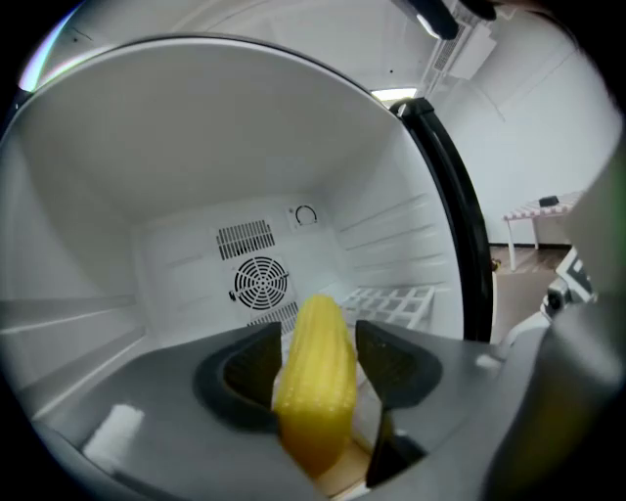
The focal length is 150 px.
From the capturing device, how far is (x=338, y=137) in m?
0.160

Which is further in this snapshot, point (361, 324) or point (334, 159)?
point (334, 159)

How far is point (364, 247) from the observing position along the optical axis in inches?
10.56

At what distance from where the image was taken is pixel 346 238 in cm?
29.5

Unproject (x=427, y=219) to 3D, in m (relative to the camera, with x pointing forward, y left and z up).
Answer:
(0.168, -0.150, 0.040)

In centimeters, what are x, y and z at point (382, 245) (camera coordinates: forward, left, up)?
(23.5, -11.3, 0.7)

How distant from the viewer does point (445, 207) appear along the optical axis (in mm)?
154

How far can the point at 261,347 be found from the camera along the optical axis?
67 millimetres

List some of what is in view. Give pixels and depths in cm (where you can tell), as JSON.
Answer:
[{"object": "fan vent", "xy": [261, 283], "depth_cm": 22.5}, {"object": "corn", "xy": [315, 383]}]

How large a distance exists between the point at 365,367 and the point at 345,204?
0.256 metres

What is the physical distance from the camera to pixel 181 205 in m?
0.165

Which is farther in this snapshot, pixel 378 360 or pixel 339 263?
pixel 339 263

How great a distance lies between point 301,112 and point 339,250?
25.3cm

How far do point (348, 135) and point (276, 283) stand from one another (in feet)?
0.800

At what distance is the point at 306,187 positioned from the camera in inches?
10.78

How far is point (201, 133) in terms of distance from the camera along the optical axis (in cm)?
8.8

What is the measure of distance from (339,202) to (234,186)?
19.1cm

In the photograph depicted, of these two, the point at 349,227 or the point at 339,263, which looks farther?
the point at 339,263
